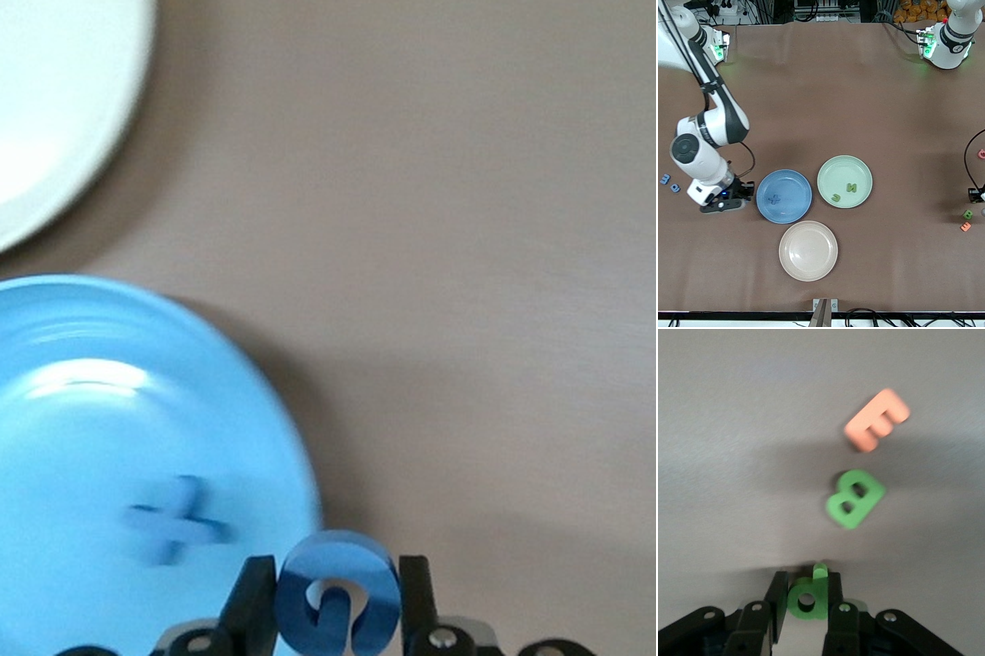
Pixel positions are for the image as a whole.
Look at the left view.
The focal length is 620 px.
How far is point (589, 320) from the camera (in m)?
0.234
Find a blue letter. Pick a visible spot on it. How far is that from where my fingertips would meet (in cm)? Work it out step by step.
Where the fingertips would meet: pixel (335, 588), depth ≈ 16.4 cm
Blue letter: pixel (332, 596), depth ≈ 14.9 cm
Ahead = object depth - fingertip depth = 14.9 - 16.4 = -1.5 cm
Right of the fingertips ≈ 0.0 cm
Down from the fingertips ≈ -0.3 cm
Distance = sqrt(ahead^2 + right^2 + down^2) = sqrt((-1.5)^2 + 0.0^2 + (-0.3)^2) = 1.5 cm
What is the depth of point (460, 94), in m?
0.239
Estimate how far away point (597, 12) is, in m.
0.233
